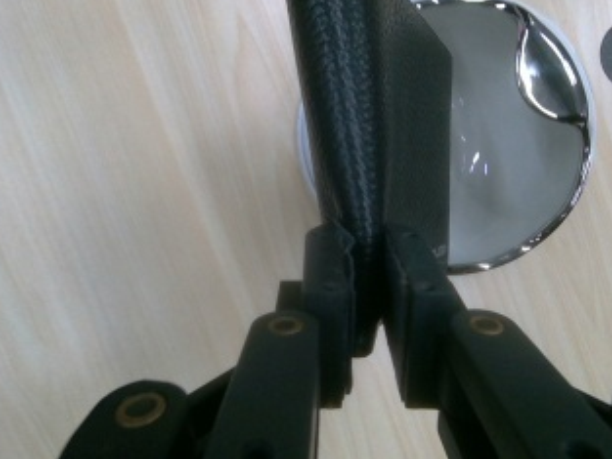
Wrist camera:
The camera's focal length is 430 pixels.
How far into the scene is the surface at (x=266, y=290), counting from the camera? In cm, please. That's 27.6 centimetres.
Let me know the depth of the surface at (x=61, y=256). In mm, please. Looks like 267 millimetres.
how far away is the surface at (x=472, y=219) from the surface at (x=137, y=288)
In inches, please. Close to 8.7 inches.
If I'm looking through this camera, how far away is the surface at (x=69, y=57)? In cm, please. 26.2 centimetres, roughly.
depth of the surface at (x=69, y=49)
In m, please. Estimated at 0.262 metres.
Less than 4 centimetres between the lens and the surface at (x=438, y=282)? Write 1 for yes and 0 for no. 0
